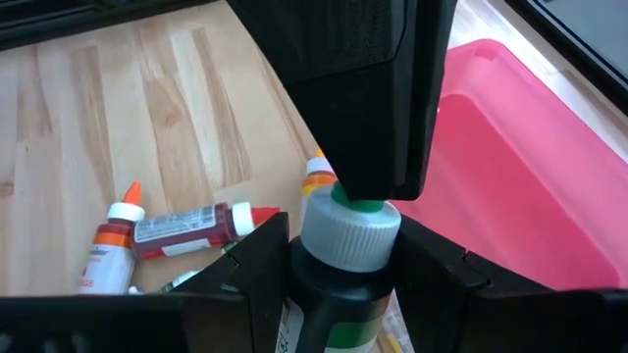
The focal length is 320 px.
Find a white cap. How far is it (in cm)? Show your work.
Position in the image: (345, 235)
Endpoints: (303, 212), (391, 246)
Size in pixels = sqrt((391 - 303)^2 + (246 - 212)^2) = 94 px
Real size: about 2.6 cm
Distance from the camera = focal length * real size / size in pixels = 320 * 2.6 / 94 = 8.9 cm
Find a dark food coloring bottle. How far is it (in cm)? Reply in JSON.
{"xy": [334, 284], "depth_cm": 8.5}
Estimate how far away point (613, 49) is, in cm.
37.9
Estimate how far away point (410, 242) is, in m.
0.083
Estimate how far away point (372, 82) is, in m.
0.066
